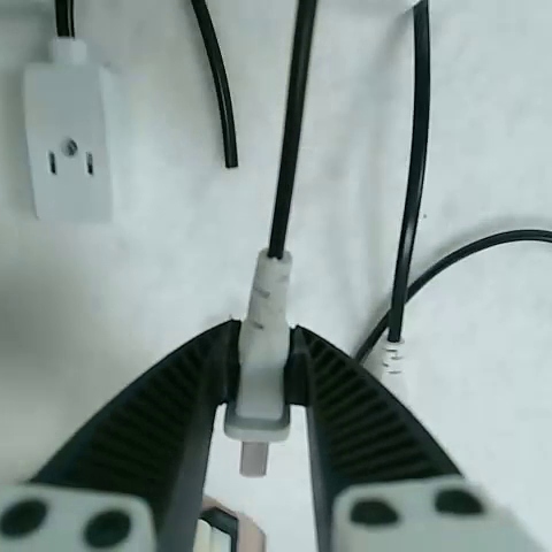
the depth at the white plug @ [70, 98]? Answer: Around 16.1 centimeters.
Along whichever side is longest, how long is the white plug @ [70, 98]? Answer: Probably 5.8 centimeters.
